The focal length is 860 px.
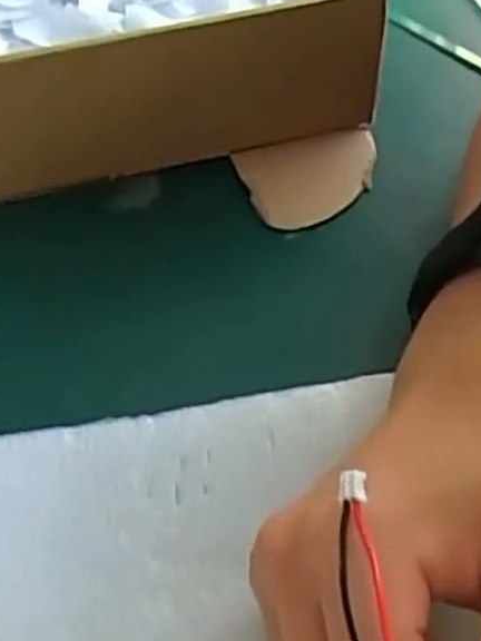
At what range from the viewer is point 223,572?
25.9 cm

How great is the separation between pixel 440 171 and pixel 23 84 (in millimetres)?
185

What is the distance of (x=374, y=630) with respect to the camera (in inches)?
7.18

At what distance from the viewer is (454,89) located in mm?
423

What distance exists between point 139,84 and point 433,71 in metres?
0.168

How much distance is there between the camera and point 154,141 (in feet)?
1.206

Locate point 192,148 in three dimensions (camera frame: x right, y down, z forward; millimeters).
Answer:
(-22, -77, 377)

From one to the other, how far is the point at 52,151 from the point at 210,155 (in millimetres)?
72

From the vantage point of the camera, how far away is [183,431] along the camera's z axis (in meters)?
0.289

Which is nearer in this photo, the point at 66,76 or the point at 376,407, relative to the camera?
the point at 376,407

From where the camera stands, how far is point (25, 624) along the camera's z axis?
0.247 m

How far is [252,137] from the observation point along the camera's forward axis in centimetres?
38.3

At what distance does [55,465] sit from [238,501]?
6.0 centimetres

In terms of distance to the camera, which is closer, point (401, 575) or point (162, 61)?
point (401, 575)

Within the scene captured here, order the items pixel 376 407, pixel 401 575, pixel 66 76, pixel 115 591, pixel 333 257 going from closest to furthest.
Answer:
pixel 401 575, pixel 115 591, pixel 376 407, pixel 66 76, pixel 333 257

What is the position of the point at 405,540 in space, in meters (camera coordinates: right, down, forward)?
(0.035, 0.047, 0.191)

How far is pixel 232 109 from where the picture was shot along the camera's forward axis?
1.204 feet

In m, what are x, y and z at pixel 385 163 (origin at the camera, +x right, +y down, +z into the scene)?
(0.066, -0.072, 0.387)

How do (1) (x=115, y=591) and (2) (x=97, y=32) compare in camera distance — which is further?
(2) (x=97, y=32)

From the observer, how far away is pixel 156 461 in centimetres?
28.3

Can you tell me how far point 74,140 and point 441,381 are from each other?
0.628 ft

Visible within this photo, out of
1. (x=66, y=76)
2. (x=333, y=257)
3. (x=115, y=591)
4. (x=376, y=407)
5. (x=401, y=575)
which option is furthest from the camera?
(x=333, y=257)

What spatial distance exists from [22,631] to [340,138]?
25.2cm
